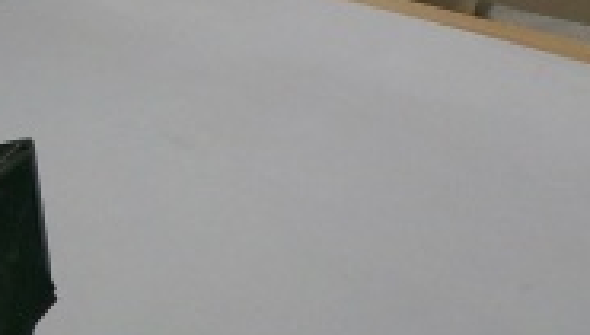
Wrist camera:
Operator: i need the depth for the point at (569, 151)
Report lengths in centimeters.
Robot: 31.0
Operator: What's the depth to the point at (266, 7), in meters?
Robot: 0.452
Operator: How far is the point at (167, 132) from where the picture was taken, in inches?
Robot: 12.0
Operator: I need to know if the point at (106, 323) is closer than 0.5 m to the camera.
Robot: Yes.
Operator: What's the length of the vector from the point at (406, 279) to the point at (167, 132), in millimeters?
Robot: 130
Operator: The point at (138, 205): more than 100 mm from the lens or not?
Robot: Yes.
